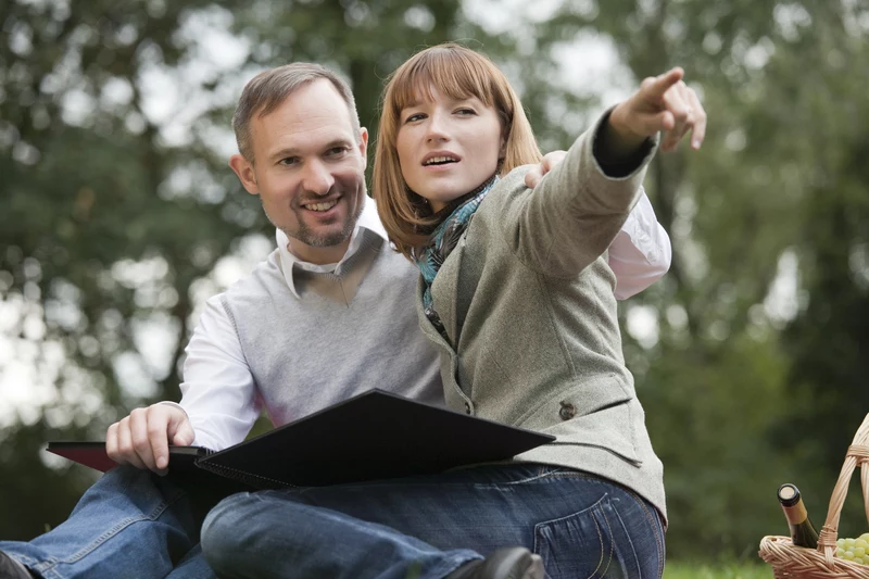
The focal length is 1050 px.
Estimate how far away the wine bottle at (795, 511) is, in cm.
254.5
